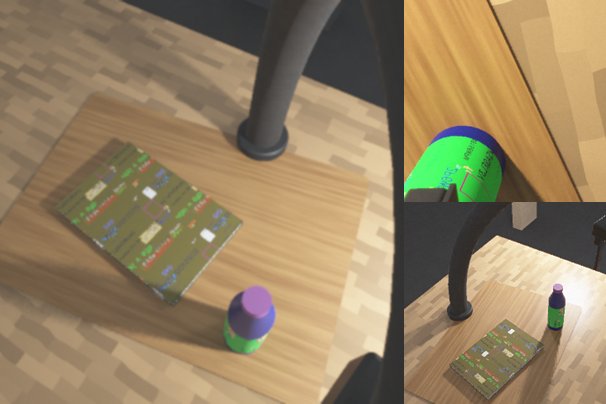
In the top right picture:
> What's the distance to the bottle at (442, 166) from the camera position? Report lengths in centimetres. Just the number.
29.0
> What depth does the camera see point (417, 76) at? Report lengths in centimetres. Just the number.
32.8
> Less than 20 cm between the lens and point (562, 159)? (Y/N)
N.
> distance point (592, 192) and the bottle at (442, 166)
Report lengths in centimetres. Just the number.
11.3
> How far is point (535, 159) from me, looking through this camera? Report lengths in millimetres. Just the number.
339
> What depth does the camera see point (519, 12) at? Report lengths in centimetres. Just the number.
30.2
